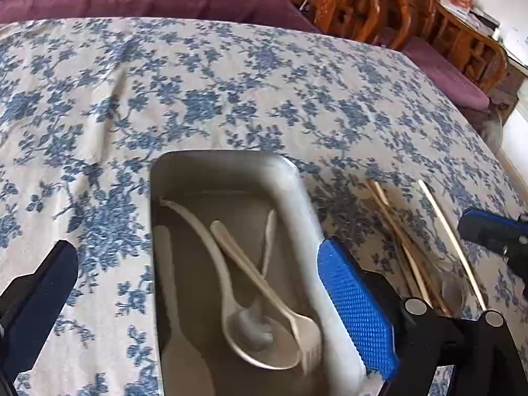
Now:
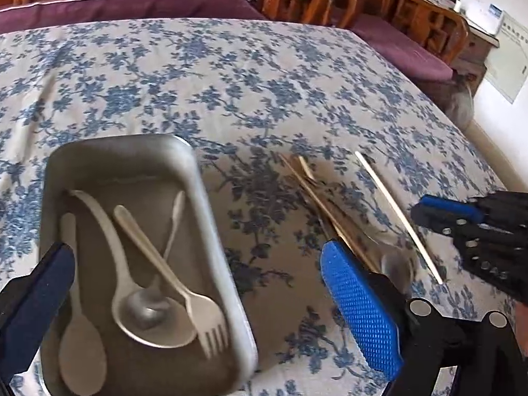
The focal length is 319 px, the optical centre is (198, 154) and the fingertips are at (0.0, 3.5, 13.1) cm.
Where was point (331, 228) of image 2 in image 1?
[403, 254]
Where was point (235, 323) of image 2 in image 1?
[331, 343]
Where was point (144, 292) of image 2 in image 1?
[249, 313]
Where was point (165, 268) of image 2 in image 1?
[267, 288]
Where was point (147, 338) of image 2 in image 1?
[261, 361]
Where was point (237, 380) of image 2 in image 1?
out of view
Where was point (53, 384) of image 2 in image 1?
out of view
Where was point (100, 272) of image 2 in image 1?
[199, 289]
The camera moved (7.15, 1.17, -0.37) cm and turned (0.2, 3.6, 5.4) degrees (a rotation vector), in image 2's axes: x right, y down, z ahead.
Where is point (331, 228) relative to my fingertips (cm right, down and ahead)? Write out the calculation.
Same point in image 1: (403, 254)
Lens distortion: too large to triangulate
Depth by eye: about 28.2 cm
Right of the camera: about 12.8 cm
Down from the camera: about 7.1 cm
From the fingertips = (right, down, depth) - fingertips = (12.8, 7.1, 28.2) - (0.0, 3.5, 13.1) = (12.8, 3.6, 15.1) cm
Between the fingers? no
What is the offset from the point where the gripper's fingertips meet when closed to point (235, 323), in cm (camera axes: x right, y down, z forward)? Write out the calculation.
Same point in image 1: (331, 343)
Lens distortion: too large to triangulate
Depth by eye: about 18.2 cm
Right of the camera: about 2.3 cm
Down from the camera: about 10.7 cm
From the fingertips = (right, down, depth) - fingertips = (2.3, 10.7, 18.2) - (0.0, 3.5, 13.1) = (2.3, 7.2, 5.1) cm
Between the fingers? no
